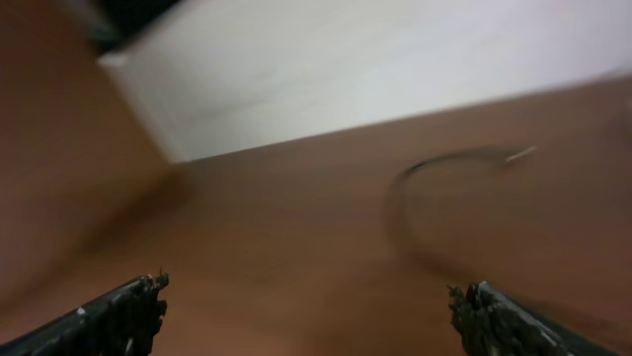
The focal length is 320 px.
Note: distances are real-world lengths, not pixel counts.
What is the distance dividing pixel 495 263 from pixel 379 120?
422mm

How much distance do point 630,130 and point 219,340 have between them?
1.726ft

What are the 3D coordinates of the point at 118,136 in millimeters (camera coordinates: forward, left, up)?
(976, 598, 122)

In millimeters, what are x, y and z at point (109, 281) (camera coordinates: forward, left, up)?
(546, 350, -179)

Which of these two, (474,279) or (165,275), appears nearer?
(474,279)

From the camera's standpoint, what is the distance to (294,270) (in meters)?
0.389

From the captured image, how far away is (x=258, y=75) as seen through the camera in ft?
2.406

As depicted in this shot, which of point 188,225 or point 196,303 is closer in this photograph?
point 196,303

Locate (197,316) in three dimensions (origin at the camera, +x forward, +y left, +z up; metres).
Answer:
(0.383, 0.138, -0.168)

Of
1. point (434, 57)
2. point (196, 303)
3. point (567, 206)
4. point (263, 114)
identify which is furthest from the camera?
point (263, 114)

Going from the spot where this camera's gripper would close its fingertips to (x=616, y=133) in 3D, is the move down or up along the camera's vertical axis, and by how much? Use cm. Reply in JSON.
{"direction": "up", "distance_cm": 8.6}

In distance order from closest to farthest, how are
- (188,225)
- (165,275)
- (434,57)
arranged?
(165,275), (434,57), (188,225)

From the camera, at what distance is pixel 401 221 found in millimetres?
393

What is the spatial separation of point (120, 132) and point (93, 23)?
1.063ft

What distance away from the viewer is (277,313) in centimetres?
34.0

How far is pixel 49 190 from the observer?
2.733 ft

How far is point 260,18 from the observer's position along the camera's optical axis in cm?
65.4

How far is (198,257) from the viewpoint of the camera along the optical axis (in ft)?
1.636

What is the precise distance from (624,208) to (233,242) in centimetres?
46.4

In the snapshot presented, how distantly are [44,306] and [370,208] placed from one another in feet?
1.937

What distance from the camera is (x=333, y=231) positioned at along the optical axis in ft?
1.398

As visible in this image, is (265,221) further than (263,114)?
No

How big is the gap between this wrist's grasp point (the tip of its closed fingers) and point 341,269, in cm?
27.7

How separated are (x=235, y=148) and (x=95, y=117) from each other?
43.3cm

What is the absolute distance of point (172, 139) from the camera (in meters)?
1.012

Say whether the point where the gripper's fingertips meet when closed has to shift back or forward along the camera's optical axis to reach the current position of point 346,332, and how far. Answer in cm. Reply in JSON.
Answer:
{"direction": "forward", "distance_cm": 19.6}

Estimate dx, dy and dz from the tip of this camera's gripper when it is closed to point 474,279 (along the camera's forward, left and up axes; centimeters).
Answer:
(19.3, -14.6, -5.7)
